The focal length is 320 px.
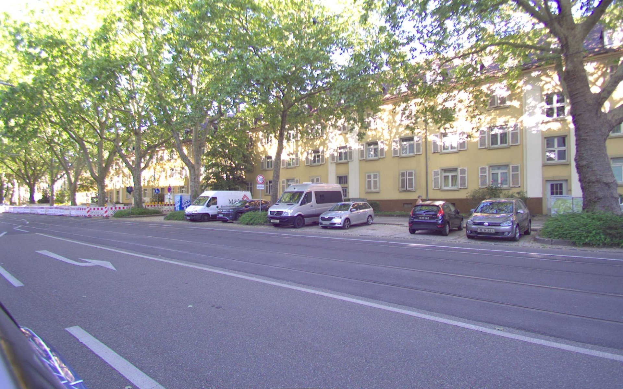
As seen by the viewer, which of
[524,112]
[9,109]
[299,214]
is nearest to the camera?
[299,214]

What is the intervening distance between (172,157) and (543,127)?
159 feet

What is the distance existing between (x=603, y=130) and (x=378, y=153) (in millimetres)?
18863

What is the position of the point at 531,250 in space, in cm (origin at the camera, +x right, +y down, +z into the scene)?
(646, 160, 929)

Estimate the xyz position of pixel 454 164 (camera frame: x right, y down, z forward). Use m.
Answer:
(11.75, -2.24, 25.73)

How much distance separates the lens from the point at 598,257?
7.80 metres

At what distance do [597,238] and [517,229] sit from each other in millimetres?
2177

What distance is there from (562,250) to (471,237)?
3447mm

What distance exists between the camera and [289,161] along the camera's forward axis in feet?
122

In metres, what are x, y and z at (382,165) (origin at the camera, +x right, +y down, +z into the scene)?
(6.92, -2.45, 29.62)

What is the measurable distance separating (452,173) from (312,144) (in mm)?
14564

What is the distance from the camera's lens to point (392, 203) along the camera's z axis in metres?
28.9

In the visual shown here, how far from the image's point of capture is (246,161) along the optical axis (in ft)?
136

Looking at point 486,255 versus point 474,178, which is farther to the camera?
point 474,178

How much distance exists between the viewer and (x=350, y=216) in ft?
58.4

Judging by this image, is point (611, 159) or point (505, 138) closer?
point (611, 159)

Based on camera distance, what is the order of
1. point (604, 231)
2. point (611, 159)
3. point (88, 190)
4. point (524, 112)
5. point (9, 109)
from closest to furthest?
point (604, 231)
point (611, 159)
point (524, 112)
point (9, 109)
point (88, 190)

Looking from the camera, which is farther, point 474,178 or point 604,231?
point 474,178

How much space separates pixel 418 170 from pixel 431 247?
19082mm

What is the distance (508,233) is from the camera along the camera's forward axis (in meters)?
11.7

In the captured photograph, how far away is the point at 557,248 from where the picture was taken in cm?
1052

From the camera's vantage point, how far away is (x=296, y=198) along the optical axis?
20.4 metres

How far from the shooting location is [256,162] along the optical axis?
132 feet
